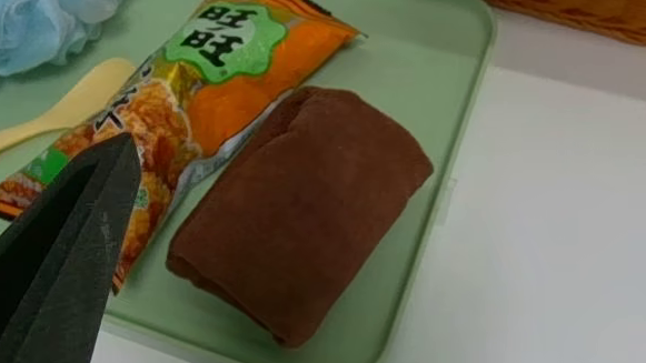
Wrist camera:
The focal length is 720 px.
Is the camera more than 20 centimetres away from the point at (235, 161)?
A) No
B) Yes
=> B
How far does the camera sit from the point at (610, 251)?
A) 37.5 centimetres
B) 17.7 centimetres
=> A
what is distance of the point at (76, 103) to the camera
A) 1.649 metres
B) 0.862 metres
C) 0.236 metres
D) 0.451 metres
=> D
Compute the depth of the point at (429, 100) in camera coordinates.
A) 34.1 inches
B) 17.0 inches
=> B
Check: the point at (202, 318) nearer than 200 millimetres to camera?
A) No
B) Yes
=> A
